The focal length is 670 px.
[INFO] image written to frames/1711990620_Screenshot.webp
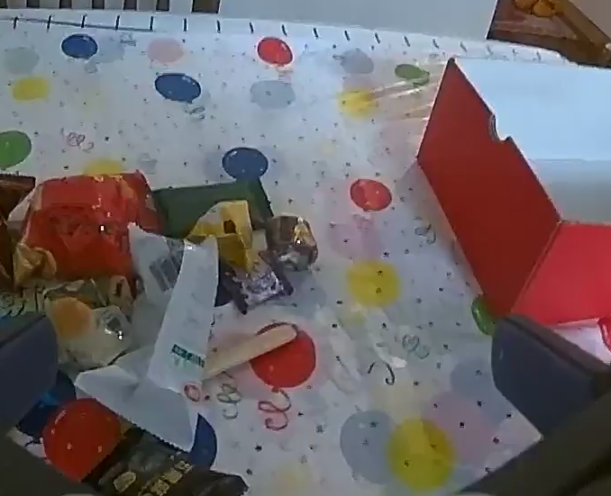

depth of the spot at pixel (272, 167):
55.0 cm
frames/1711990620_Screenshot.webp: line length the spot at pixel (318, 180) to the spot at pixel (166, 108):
15.7 cm
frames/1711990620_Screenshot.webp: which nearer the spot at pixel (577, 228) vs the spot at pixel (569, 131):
The spot at pixel (577, 228)
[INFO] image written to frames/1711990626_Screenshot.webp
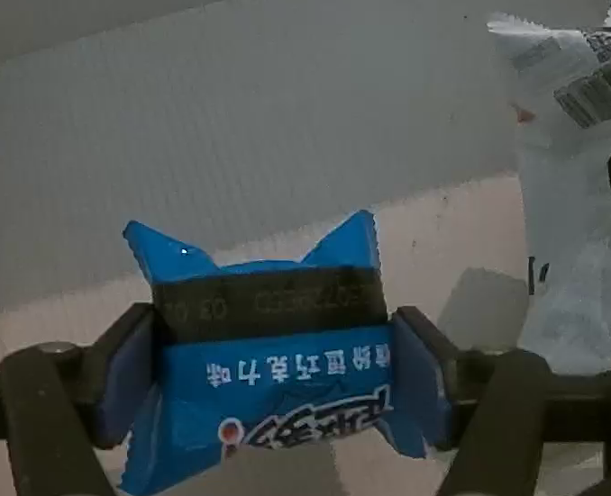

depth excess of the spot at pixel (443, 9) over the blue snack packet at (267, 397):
11.5 cm
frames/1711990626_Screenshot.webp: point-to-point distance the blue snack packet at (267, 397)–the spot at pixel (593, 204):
10.0 cm
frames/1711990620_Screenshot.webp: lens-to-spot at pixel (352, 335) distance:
43.7 cm
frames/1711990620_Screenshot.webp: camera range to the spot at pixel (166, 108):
58.6 cm
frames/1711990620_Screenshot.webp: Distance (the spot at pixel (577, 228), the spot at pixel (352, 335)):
15.9 cm
